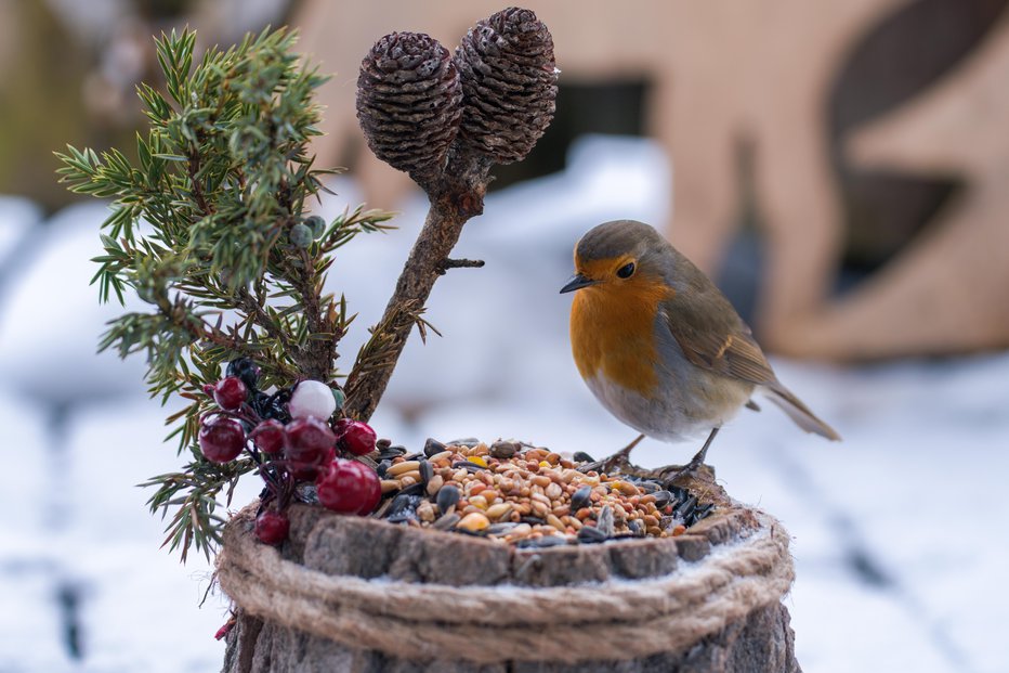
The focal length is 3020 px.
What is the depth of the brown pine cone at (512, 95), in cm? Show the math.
Edge pixels: (503, 8), (511, 163)
Real size ≈ 5.2 cm
Size in pixels = √((511 - 503)² + (163 - 8)²) = 155 px
Depth = focal length · real size / size in pixels = 3020 · 5.2 / 155 = 101.3 cm
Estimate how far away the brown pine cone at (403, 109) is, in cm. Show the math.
Edge pixels: (423, 33), (423, 188)
Real size ≈ 5.1 cm
Size in pixels = 188 - 33 = 155 px
Depth = focal length · real size / size in pixels = 3020 · 5.1 / 155 = 99.4 cm
